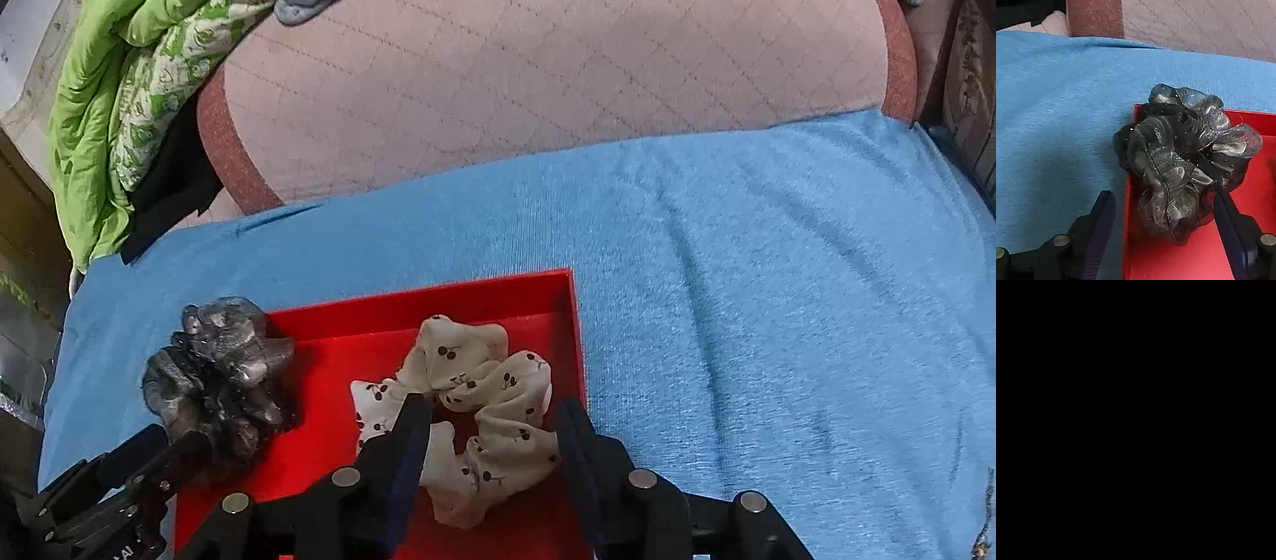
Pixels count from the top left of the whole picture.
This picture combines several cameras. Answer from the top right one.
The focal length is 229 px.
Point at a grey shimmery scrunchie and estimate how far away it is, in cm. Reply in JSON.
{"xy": [1178, 164], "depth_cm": 13.1}
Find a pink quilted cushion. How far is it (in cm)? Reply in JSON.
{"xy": [1242, 11], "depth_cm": 27.1}
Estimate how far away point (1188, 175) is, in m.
0.136
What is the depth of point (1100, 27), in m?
0.294
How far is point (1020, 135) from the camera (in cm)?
19.8
